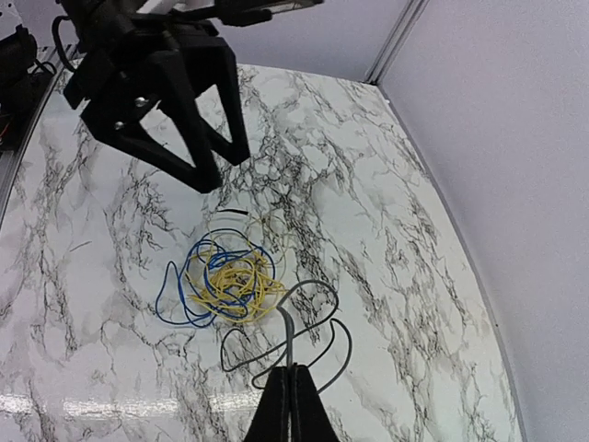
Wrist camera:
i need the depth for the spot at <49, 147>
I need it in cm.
36.7 centimeters.

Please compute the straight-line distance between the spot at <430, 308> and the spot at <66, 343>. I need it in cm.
46.1 centimeters.

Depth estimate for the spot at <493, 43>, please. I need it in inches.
16.8 inches.

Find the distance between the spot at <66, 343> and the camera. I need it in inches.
10.0 inches.

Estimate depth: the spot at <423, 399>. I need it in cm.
33.5 centimeters.

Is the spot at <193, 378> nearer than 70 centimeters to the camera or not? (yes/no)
Yes.

